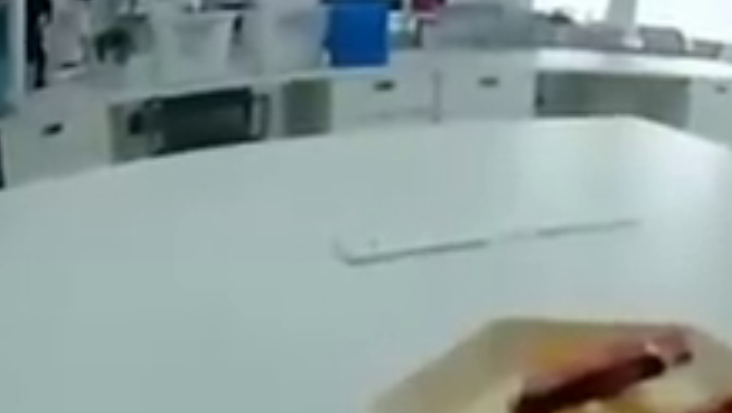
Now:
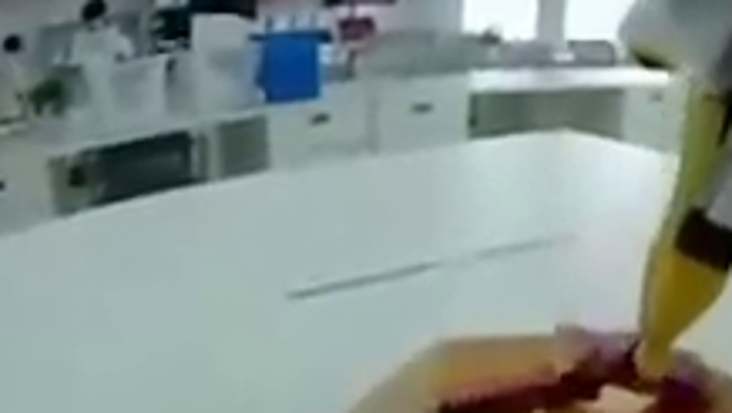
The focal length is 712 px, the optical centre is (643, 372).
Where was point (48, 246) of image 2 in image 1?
[100, 194]
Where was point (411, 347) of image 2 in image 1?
[467, 325]
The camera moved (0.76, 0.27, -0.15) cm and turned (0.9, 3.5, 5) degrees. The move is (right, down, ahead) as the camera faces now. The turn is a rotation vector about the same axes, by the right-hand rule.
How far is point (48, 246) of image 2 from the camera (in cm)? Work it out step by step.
In image 1: (100, 194)
Lens distortion: too large to triangulate
Depth by eye: about 65.7 cm
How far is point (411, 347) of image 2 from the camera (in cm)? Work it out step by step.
In image 1: (467, 325)
Lens distortion: too large to triangulate
Depth by eye: about 45.4 cm
